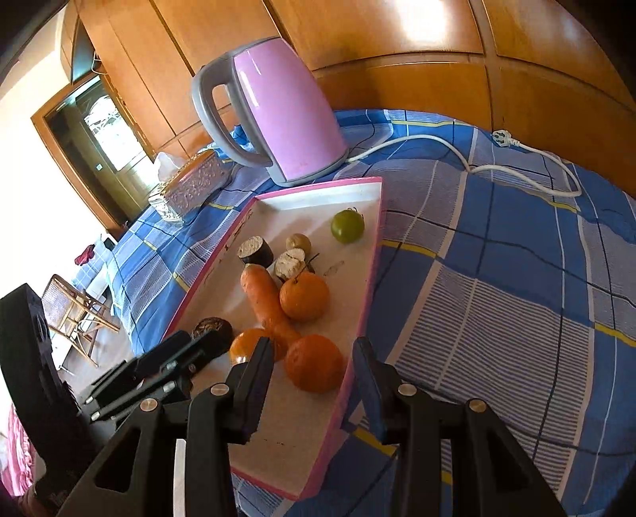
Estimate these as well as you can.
Which way should the blue checked cloth at (504, 298) be pushed to move it toward the middle of the photo, left or right?
A: right B: left
-> B: left
Which side should I shove the blue checked cloth at (504, 298) from, left or right, so it slides out of the frame across the more distant side edge?
A: right B: left
-> A: right
